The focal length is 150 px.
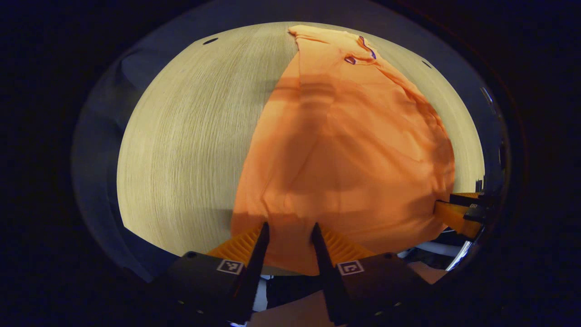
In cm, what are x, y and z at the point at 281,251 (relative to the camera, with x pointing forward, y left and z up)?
(12.7, 1.0, -9.9)

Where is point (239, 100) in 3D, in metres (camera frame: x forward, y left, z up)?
(0.160, 0.066, 0.097)

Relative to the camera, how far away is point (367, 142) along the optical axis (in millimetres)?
147

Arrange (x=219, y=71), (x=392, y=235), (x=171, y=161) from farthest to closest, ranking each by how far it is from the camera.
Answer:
(x=219, y=71)
(x=171, y=161)
(x=392, y=235)

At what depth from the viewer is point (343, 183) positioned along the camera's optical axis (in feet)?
0.460

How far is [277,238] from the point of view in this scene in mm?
130

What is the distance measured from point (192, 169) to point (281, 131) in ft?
0.384

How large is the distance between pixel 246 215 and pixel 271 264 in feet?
0.232

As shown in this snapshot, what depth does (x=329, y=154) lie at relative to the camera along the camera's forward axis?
14.5cm

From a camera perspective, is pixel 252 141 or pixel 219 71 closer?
pixel 252 141

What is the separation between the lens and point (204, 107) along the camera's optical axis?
0.160 metres

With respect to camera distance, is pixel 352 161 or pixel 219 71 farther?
pixel 219 71

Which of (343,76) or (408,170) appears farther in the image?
(343,76)

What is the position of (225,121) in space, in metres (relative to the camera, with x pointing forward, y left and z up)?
(0.155, 0.079, 0.063)

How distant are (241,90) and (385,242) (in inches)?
11.27

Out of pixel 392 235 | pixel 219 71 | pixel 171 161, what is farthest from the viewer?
pixel 219 71

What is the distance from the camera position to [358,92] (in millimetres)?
158

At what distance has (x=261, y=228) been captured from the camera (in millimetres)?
121

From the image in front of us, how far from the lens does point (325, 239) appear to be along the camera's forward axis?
0.341 feet

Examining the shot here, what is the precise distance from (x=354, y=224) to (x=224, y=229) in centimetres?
14.0

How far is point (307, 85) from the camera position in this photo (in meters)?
0.161

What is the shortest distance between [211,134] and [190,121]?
0.051 meters

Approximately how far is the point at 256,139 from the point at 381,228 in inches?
7.20
